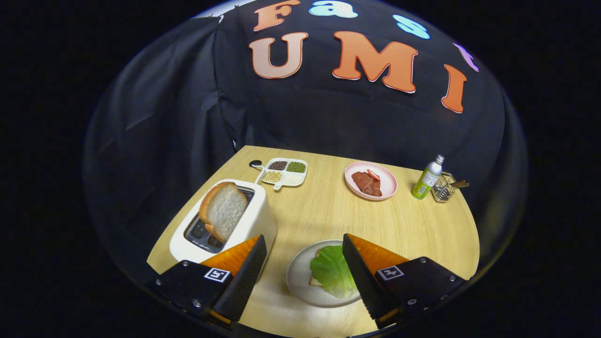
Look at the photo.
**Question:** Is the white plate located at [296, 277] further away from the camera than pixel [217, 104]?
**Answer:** No

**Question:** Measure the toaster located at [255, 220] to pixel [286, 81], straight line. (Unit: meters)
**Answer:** 0.738 m

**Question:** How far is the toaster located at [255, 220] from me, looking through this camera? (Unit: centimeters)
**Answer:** 22.5 cm

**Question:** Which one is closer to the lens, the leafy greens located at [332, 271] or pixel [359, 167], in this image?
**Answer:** The leafy greens located at [332, 271]

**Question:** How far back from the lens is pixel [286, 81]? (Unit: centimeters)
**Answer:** 63.1 cm

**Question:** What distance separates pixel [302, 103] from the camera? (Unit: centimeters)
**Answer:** 69.4 cm

